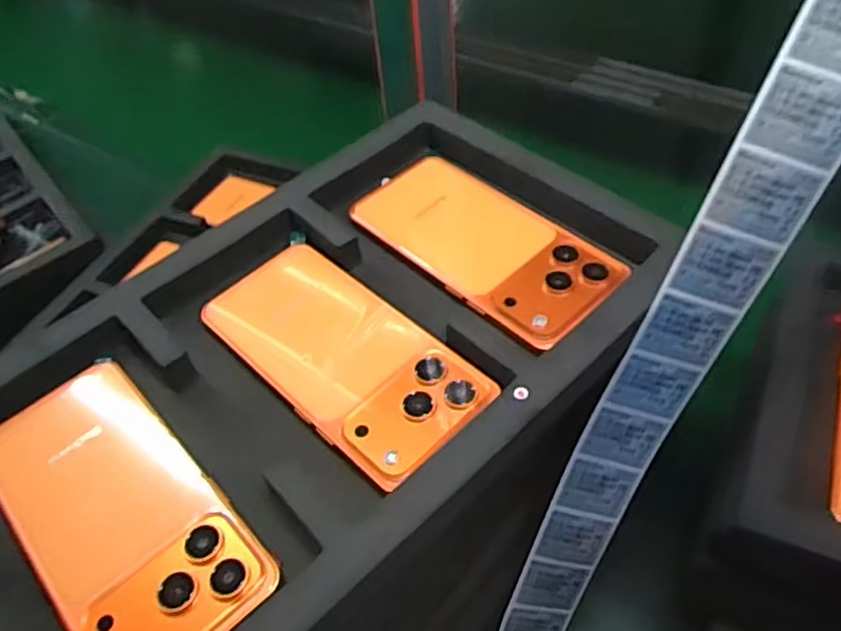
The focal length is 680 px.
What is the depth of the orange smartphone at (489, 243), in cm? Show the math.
Edges: (386, 180), (591, 313)
Real size across the line of sight ≈ 14.0 cm
Size in the image = √((591 - 386)² + (313 - 180)²) = 244 px
Depth = focal length × real size / size in the image = 680 × 14.0 / 244 = 39.0 cm
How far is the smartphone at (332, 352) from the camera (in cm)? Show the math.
Edges: (249, 273), (445, 444)
Real size across the line of sight ≈ 13.5 cm
Size in the image = √((445 - 249)² + (444 - 273)²) = 260 px
Depth = focal length × real size / size in the image = 680 × 13.5 / 260 = 35.3 cm
